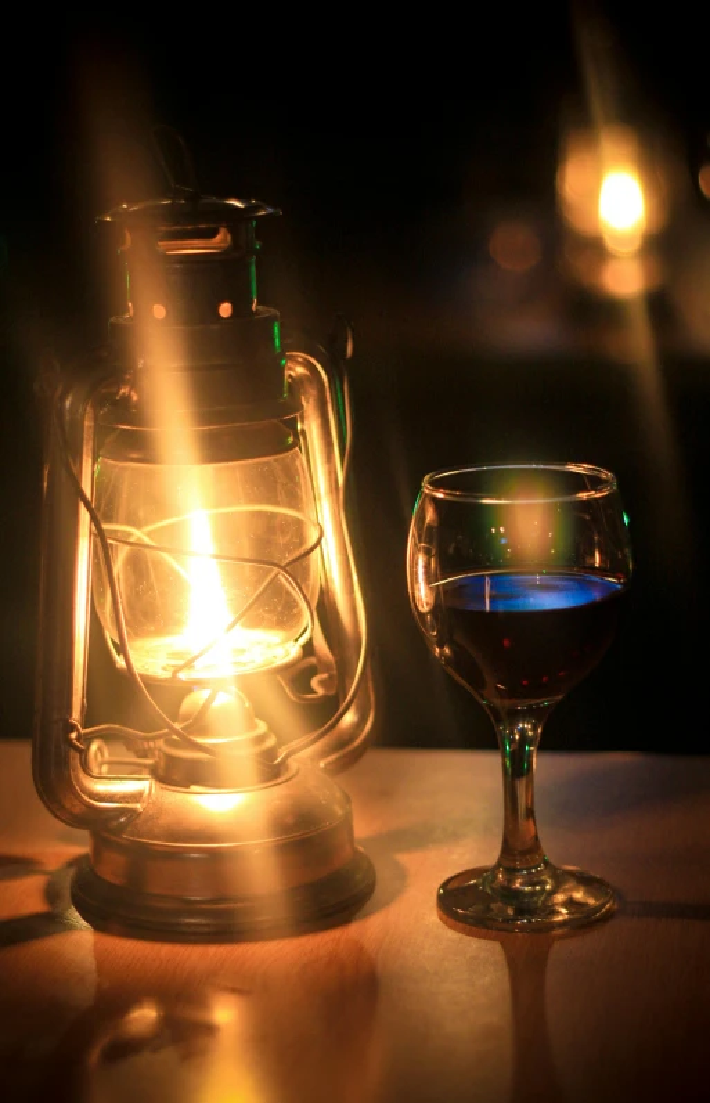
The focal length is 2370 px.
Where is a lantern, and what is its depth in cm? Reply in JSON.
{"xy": [205, 597], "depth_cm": 83.9}
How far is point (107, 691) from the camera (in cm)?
104.6
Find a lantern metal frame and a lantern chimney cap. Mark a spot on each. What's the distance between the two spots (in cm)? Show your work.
Lantern metal frame: at (194, 781), depth: about 82.5 cm
Lantern chimney cap: at (187, 212), depth: about 79.0 cm
Gap in the image plane: about 19.3 cm
Depth gap = 82.5 - 79.0 = 3.5 cm
Straight-line distance = sqrt(gap in the image plane^2 + depth gap^2) = sqrt(19.3^2 + 3.5^2) = 19.6 cm
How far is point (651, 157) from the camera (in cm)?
96.1
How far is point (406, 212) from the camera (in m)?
0.976
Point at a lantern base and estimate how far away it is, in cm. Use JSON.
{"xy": [226, 864], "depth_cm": 79.9}
